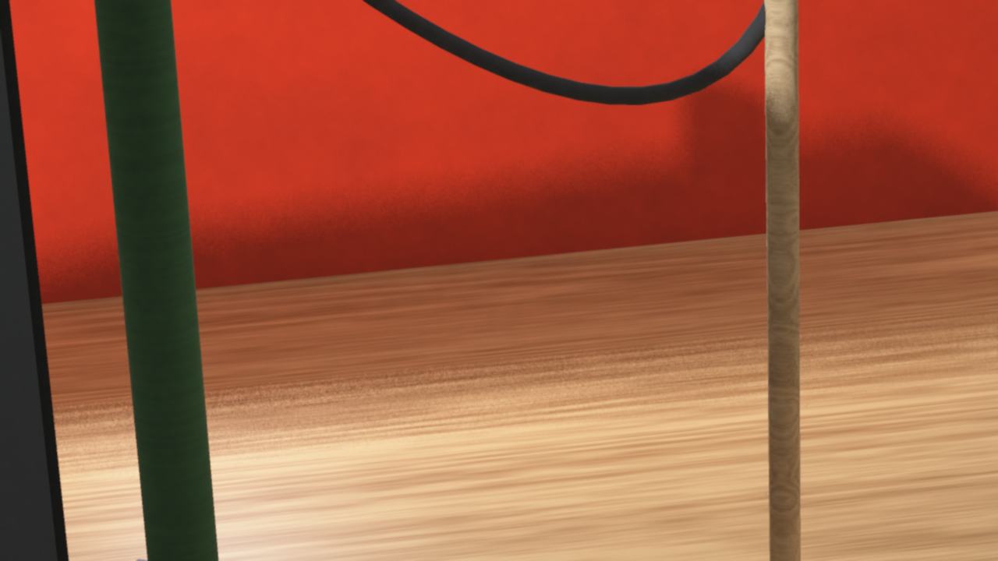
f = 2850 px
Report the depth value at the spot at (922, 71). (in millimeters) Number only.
1667
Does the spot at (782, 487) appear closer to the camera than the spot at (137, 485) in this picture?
Yes.
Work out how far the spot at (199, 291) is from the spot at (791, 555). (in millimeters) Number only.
608
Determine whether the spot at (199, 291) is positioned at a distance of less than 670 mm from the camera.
No.
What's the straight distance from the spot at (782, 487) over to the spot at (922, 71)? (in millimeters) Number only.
620
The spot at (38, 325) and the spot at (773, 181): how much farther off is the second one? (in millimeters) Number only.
311
